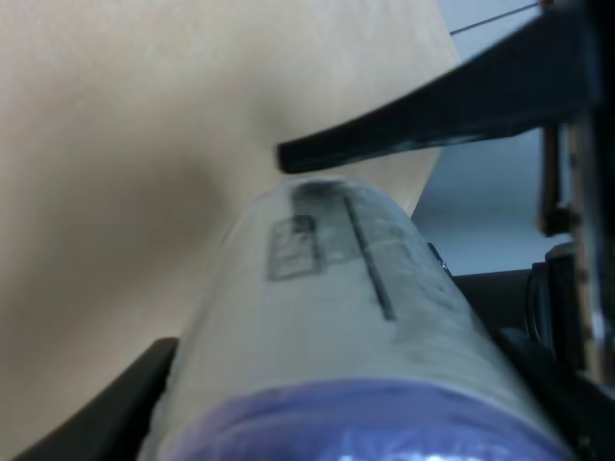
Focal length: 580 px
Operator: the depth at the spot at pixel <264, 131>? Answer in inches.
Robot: Maybe 11.1 in.
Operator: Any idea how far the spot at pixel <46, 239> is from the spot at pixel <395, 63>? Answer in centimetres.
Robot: approx 25.0 cm
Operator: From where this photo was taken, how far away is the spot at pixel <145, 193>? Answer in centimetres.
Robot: The spot at pixel <145, 193> sits about 23.3 cm away.
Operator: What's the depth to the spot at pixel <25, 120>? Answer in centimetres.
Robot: Approximately 20.4 cm.
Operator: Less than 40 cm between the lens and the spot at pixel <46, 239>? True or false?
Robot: True
